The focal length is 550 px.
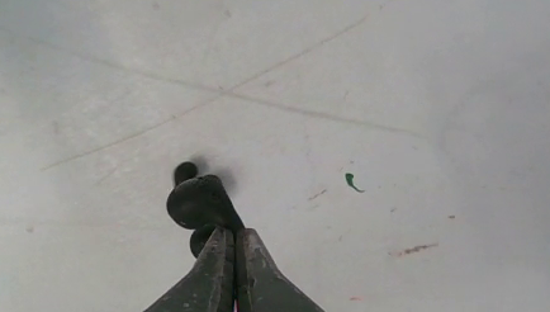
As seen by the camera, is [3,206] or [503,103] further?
[3,206]

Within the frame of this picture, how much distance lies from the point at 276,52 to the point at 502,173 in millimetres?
124

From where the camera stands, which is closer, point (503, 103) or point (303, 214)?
point (503, 103)

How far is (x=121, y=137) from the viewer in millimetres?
288

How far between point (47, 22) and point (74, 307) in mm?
162

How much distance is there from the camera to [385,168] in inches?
10.85

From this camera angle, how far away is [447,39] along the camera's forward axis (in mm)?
262

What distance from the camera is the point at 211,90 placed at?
278 millimetres

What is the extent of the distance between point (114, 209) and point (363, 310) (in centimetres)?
14.5

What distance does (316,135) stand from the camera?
0.276 metres

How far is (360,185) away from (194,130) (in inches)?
3.52

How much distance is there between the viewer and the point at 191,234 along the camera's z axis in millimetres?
288

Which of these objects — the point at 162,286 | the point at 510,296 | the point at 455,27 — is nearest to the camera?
the point at 455,27

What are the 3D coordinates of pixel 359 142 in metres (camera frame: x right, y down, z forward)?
(0.041, -0.006, 0.275)

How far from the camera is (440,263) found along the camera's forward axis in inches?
11.08

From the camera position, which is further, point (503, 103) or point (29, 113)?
point (29, 113)

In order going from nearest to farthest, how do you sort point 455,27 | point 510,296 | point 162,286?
point 455,27 → point 510,296 → point 162,286

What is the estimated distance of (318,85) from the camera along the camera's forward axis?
272mm

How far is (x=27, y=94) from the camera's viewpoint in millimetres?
289

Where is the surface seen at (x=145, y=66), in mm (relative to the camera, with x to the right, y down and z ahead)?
(-67, -46, 279)

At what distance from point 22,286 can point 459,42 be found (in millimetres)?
274

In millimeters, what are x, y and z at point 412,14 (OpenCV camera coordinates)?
(63, -66, 261)
